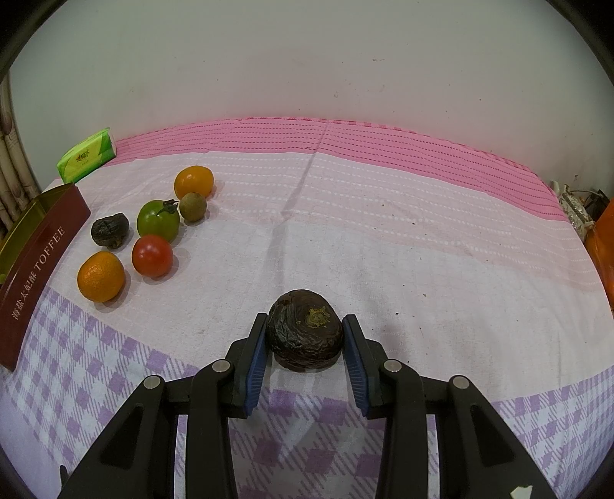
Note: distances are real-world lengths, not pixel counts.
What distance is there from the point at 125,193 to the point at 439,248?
0.34 meters

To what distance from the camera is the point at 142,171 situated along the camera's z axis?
0.26 m

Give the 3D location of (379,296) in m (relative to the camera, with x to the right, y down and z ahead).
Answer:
(0.045, 0.022, 0.137)

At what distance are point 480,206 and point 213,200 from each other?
0.934ft

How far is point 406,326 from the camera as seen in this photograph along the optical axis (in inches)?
4.86

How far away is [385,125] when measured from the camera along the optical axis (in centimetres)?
33.6

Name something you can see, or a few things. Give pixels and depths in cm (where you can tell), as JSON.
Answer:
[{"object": "small brown fruit", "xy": [193, 206], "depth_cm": 16.7}, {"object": "green tomato", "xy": [158, 221], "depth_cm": 14.6}, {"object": "dark wrinkled fruit", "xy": [305, 328], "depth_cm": 10.2}, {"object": "red tomato", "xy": [152, 255], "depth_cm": 13.1}, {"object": "orange bag", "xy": [604, 246]}]

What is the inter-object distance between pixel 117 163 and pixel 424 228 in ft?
1.57

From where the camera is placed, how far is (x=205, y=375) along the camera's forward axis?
0.229 ft

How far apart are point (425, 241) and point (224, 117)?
405 millimetres

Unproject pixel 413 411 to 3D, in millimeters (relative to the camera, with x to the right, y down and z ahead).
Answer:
(32, 45, 53)

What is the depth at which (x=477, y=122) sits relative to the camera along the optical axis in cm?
28.4

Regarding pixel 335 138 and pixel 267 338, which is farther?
pixel 335 138

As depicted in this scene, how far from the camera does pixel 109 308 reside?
125 millimetres

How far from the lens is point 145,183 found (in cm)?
23.3

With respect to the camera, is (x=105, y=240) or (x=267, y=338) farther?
(x=105, y=240)

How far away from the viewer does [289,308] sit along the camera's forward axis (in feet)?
0.36

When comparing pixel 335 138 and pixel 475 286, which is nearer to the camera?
pixel 475 286
